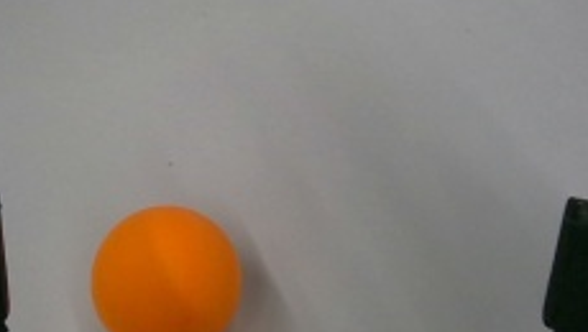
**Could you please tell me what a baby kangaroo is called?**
A joey

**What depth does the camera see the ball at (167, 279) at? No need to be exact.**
5 inches

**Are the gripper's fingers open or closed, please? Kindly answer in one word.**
Open

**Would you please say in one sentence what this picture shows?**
The picture shows an orange ball on a plain pale surface, with dark gripper fingers at the edges.

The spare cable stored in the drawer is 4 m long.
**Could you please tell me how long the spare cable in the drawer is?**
The spare cable is 4 m long.

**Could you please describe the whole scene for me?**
A smooth, bright orange round object rests on a plain light grey surface near the bottom left of the view. Dark gripper fingers can be seen at the left and right edges, and soft shadows fall across the surface.

